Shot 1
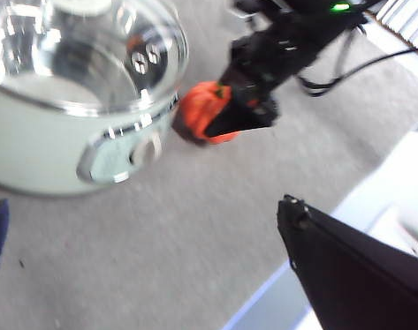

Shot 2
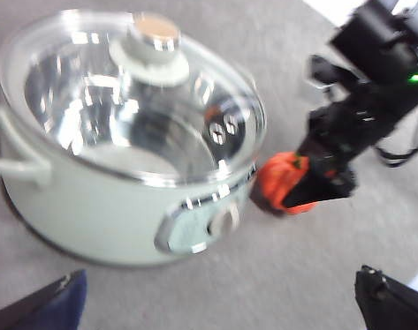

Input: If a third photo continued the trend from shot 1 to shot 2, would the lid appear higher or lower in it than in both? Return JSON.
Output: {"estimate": "lower"}
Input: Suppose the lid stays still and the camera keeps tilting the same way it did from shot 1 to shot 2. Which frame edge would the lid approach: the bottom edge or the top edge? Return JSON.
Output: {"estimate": "the bottom edge"}
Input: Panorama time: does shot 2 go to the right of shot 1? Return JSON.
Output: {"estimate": "no"}
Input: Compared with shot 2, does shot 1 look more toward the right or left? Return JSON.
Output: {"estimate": "right"}
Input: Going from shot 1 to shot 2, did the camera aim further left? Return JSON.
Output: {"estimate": "yes"}
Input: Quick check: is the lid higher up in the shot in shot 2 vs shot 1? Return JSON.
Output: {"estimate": "no"}
